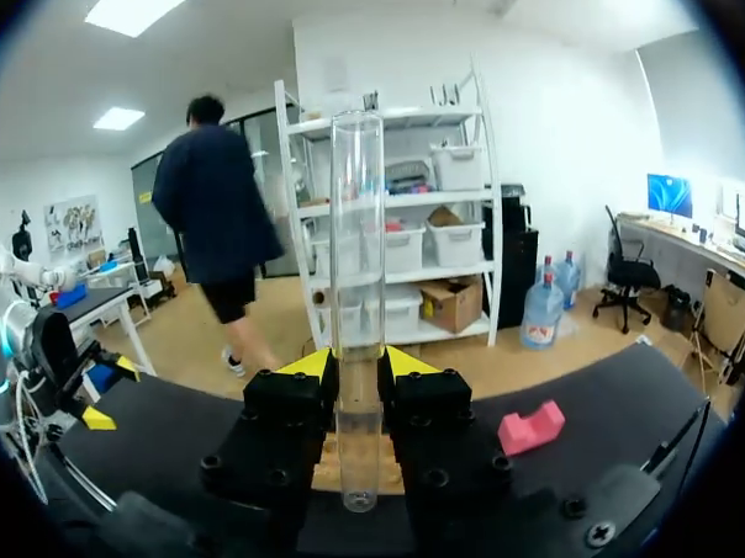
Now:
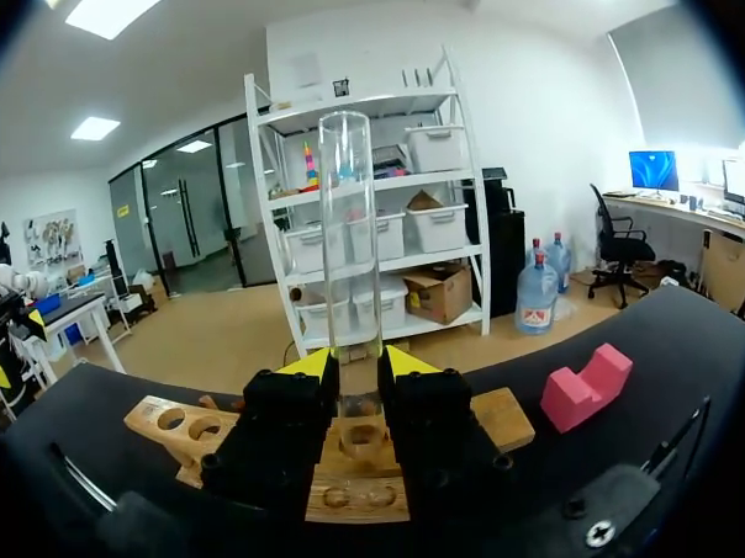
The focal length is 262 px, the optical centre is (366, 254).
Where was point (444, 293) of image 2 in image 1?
[456, 305]
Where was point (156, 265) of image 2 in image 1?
[176, 252]
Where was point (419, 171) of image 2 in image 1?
[441, 189]
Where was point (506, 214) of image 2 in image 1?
[521, 233]
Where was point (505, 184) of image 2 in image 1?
[523, 201]
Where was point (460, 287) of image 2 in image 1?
[471, 300]
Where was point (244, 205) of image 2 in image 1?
[268, 198]
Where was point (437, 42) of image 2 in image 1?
[465, 53]
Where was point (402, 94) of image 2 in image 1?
[428, 111]
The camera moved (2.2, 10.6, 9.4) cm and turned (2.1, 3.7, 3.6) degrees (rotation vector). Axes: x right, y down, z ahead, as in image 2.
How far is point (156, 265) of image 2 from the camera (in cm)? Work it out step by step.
Match in image 1: (176, 252)
Lens distortion: too large to triangulate
Estimated depth ≈ 311.7 cm
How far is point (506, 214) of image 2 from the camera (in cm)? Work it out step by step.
Match in image 1: (521, 233)
Lens distortion: too large to triangulate
Estimated depth ≈ 144.5 cm
